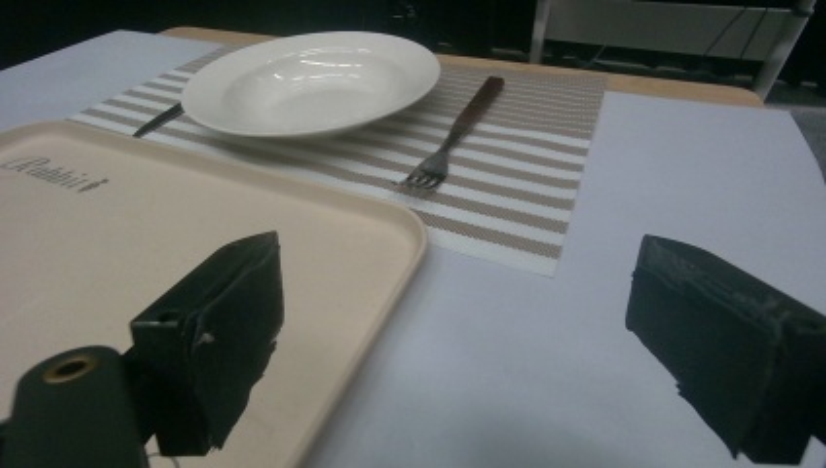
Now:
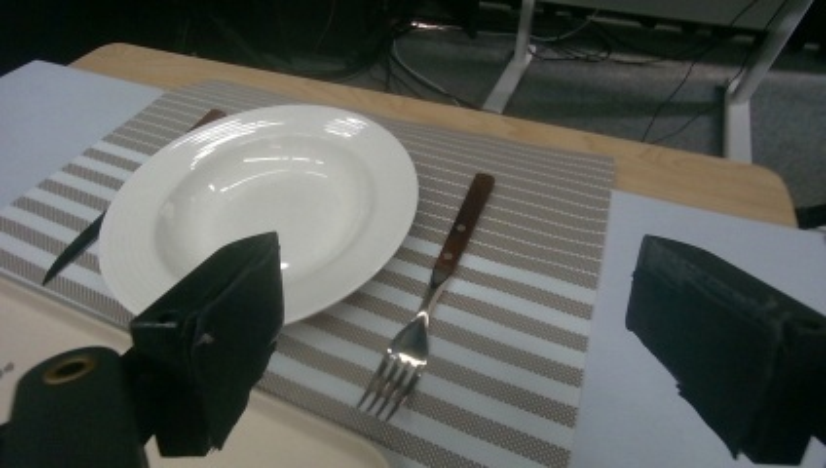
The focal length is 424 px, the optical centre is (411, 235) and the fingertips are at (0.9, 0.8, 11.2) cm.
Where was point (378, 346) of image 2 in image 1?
[405, 170]
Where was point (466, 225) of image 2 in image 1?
[479, 103]
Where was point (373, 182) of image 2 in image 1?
[403, 72]
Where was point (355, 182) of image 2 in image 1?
[388, 77]
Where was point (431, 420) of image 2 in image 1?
[450, 207]
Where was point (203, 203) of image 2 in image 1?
[268, 84]
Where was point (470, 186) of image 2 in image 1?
[483, 84]
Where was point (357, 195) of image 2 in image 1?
[389, 85]
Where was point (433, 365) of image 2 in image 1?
[451, 180]
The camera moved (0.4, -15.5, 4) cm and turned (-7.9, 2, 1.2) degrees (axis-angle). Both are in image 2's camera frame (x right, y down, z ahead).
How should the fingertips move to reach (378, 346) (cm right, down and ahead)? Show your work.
In image 1: (405, 170)
Lens distortion: small
Corrected for the turn = (405, 170) rotated by (7.9, -2, -1.2) degrees = (388, 109)
Shift in y = 109 − 346 = -237 px
Pixels from centre = 109 − 235 = -126 px
Depth = (focal length × move down − pixels from centre × move ahead) / shift = (424 × (-15.5) − (-126) × 4) / (-237) = (-6572 − (-504)) / (-237) = -6068 / (-237) = 25.6 cm
Right of the camera = (x − centre x) × depth / focal length = (378 − 411) × 25.6 / 424 = -2.0 cm
Down from the camera = (y − centre y) × depth / focal length = (346 − 235) × 25.6 / 424 = 6.7 cm
From the fingertips = (right, down, depth) − fingertips = (-2.0, 6.7, 25.6) − (0.9, 0.8, 11.2) = (-2.9, 5.9, 14.4) cm
Is that point where the fingertips would close? no
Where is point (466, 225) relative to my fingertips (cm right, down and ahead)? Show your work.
In image 1: (479, 103)
Lens distortion: small
Corrected for the turn = (479, 103) rotated by (7.9, -2, -1.2) degrees = (464, 35)
Shift in y = 35 − 225 = -190 px
Pixels from centre = 35 − 235 = -200 px
Depth = (focal length × move down − pixels from centre × move ahead) / shift = (424 × (-15.5) − (-200) × 4) / (-190) = (-6572 − (-800)) / (-190) = -5772 / (-190) = 30.4 cm
Right of the camera = (x − centre x) × depth / focal length = (466 − 411) × 30.4 / 424 = 3.9 cm
Down from the camera = (y − centre y) × depth / focal length = (225 − 235) × 30.4 / 424 = -0.7 cm
From the fingertips = (right, down, depth) − fingertips = (3.9, -0.7, 30.4) − (0.9, 0.8, 11.2) = (3.0, -1.5, 19.2) cm
Is that point where the fingertips would close? no
